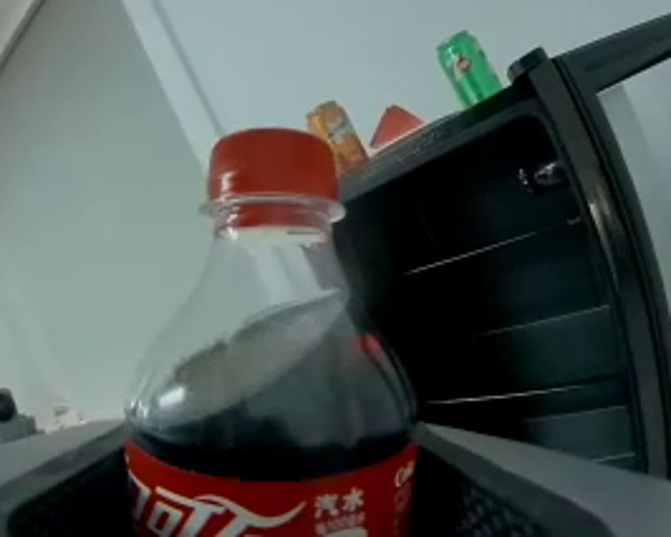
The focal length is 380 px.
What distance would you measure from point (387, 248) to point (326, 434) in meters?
0.535

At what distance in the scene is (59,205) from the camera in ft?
4.369

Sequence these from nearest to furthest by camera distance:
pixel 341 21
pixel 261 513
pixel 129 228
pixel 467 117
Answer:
1. pixel 261 513
2. pixel 467 117
3. pixel 341 21
4. pixel 129 228

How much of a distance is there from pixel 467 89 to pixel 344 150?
0.631 feet

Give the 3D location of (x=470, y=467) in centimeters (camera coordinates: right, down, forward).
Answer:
(2.6, 3.8, 6.8)

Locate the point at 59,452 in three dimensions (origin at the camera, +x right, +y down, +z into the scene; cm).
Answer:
(-5.0, 3.6, 5.7)

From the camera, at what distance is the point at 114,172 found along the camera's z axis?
1158mm

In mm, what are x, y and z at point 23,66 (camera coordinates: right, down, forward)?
(-1345, -881, 1203)

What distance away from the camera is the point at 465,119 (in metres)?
0.385

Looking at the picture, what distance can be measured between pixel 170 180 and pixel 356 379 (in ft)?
3.827

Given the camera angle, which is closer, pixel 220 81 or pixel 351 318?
pixel 351 318

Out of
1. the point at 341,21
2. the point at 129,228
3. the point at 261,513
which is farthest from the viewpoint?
the point at 129,228

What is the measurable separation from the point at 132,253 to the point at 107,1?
89.6cm

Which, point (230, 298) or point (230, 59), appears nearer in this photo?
point (230, 298)

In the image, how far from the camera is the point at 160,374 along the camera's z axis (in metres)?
0.066

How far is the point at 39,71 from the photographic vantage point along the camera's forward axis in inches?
46.25

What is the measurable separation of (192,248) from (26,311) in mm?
1416

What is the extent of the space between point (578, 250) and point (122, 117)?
4.228 feet

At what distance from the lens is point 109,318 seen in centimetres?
140.8

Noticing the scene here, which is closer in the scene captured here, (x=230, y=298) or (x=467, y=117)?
(x=230, y=298)

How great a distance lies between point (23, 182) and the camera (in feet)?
4.596

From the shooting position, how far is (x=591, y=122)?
10.91 inches

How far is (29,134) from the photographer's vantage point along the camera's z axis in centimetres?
129.8
